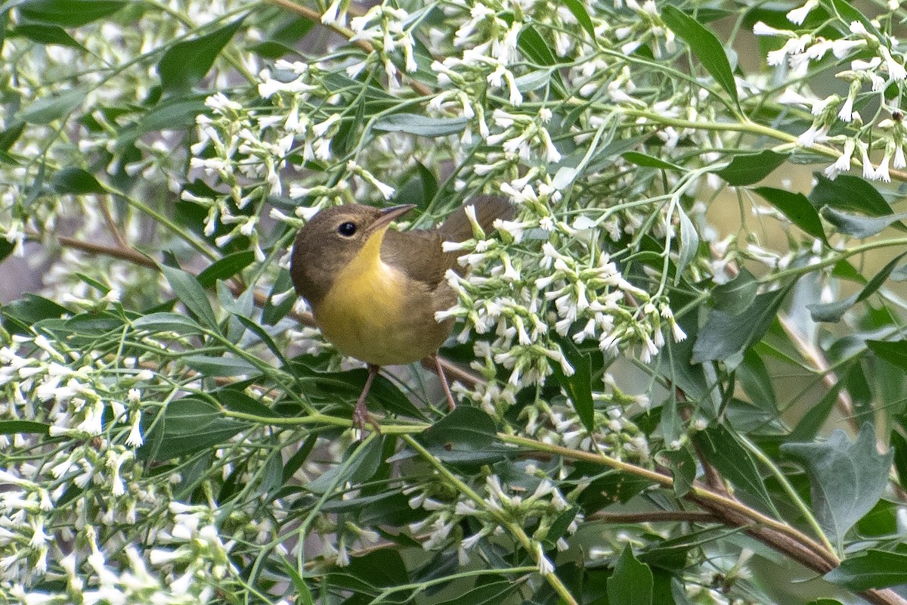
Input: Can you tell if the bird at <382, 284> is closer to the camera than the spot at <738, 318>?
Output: no
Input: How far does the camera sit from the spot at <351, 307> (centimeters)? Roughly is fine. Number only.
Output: 48
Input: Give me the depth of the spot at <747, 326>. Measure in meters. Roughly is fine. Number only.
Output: 0.41
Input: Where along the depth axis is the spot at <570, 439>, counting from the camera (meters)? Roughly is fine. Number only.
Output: 0.42
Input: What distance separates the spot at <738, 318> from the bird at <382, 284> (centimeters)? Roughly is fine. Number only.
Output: 13
